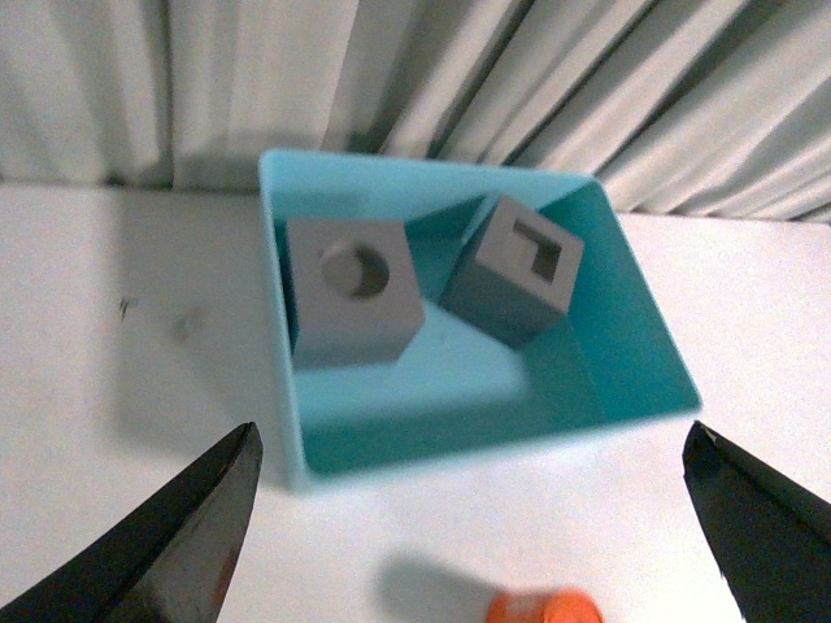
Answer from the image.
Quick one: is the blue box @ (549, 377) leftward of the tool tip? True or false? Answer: False
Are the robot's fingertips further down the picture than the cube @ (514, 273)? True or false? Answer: True
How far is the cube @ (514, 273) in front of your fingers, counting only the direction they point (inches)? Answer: 11.9 inches
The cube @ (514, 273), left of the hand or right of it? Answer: Right
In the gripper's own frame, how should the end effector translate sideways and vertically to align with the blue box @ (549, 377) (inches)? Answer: 4.7 inches to the right; 8.7 inches down
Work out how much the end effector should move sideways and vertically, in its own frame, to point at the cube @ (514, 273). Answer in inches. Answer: 2.8 inches to the right; 4.2 inches down
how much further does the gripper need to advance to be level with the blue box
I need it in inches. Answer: 12.5 inches
